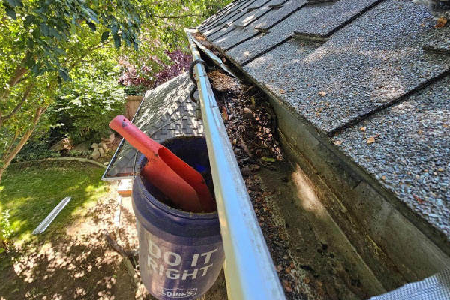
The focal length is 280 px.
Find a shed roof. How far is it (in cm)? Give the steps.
Location: (159, 122)
Edges: (107, 178), (193, 85)
Size in the image = √((193 - 107)² + (178 - 85)²) = 127 px
Actual size ≈ 149.6 cm
Depth = focal length × actual size / size in the image = 280 × 149.6 / 127 = 329.8 cm
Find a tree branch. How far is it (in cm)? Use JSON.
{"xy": [17, 148], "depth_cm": 388.2}
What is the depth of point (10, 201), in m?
5.073
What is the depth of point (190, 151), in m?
1.643
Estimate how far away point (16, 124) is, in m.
3.672
